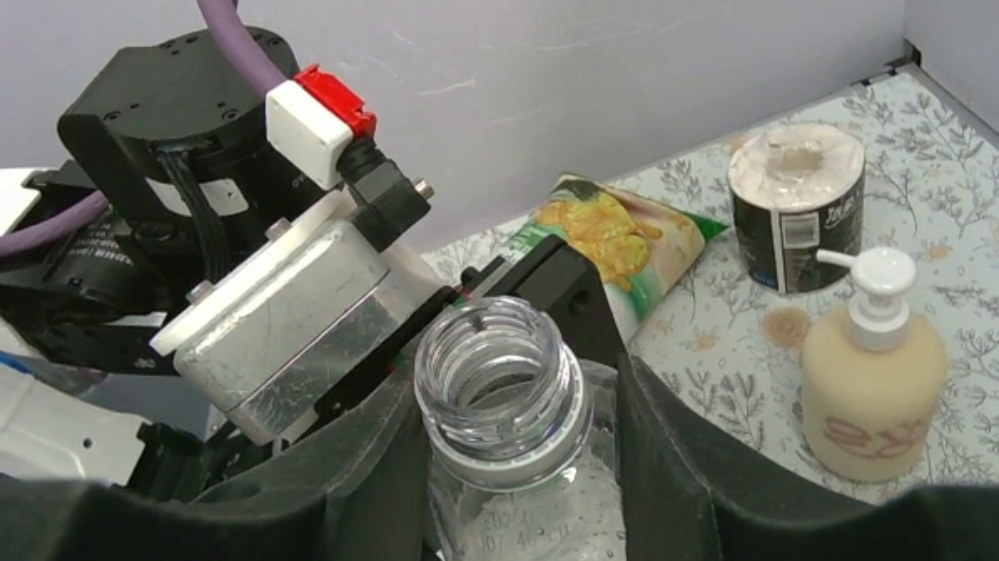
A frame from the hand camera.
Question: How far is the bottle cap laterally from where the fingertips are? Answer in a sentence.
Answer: My estimate is 0.174 m to the right.

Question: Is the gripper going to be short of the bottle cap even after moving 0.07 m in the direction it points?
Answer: Yes

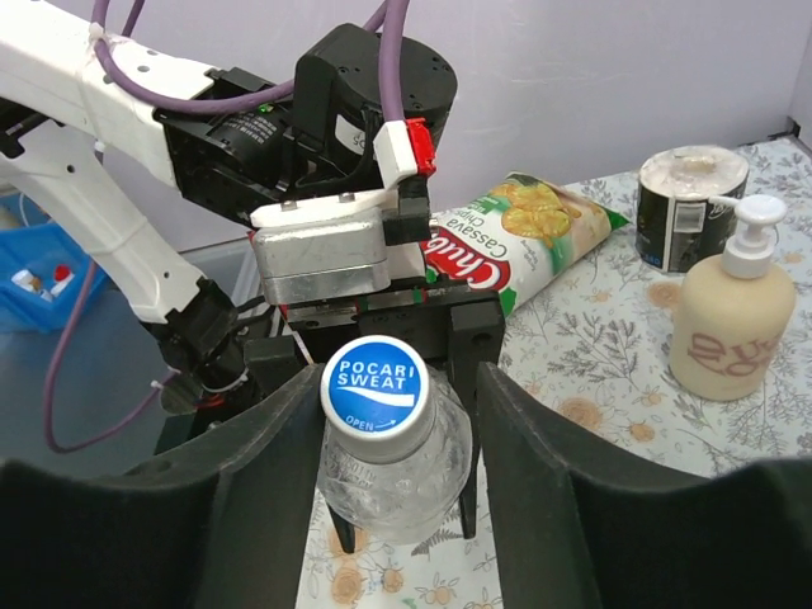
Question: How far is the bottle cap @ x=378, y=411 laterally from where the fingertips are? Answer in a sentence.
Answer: My estimate is 0.005 m to the left.

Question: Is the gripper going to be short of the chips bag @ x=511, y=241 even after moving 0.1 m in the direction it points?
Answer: Yes

